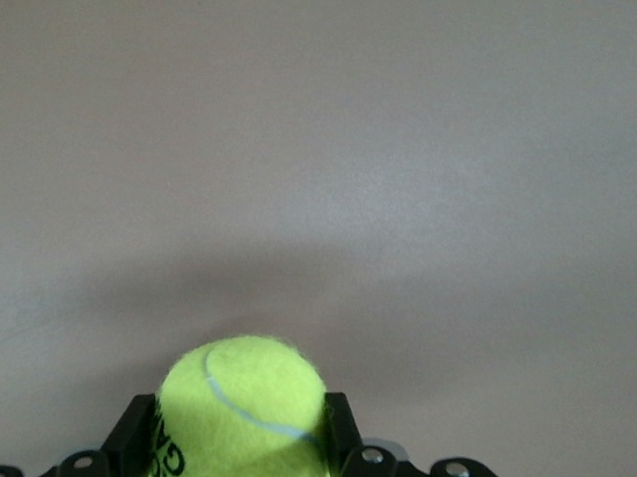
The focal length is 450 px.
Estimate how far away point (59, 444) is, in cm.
25.8
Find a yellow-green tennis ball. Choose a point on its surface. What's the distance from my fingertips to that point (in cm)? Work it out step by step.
Where the fingertips would meet: at (239, 412), depth ≈ 16.4 cm
Yellow-green tennis ball: at (239, 447), depth ≈ 13.0 cm
Forward = object depth - fingertip depth = 13.0 - 16.4 = -3.4 cm
Right of the fingertips ≈ 0.2 cm
Down from the fingertips ≈ -0.2 cm
Straight-line distance = √(forward² + right² + down²) = √((-3.4)² + 0.2² + (-0.2)²) = 3.4 cm
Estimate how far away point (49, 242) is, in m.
0.26
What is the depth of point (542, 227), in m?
0.24
